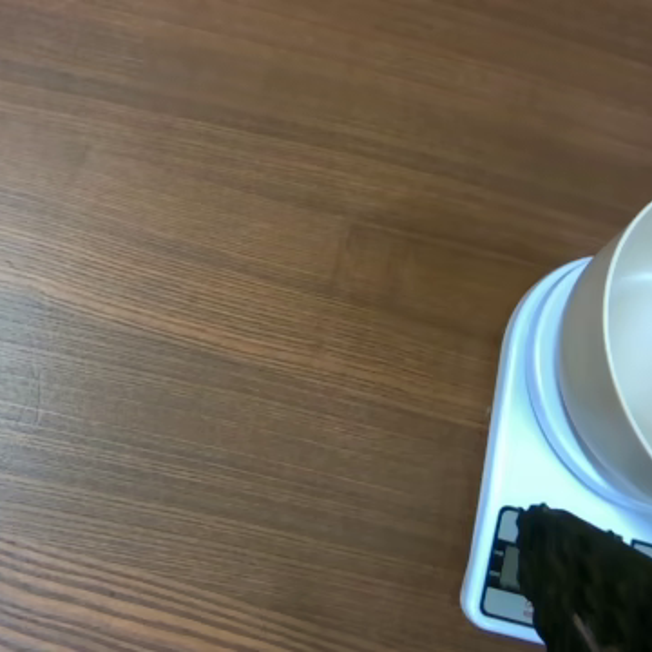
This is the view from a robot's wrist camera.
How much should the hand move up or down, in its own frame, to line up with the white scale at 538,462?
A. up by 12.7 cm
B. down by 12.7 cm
B. down by 12.7 cm
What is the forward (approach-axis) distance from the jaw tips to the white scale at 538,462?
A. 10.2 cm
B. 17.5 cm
B. 17.5 cm
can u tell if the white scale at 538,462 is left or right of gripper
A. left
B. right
B. right
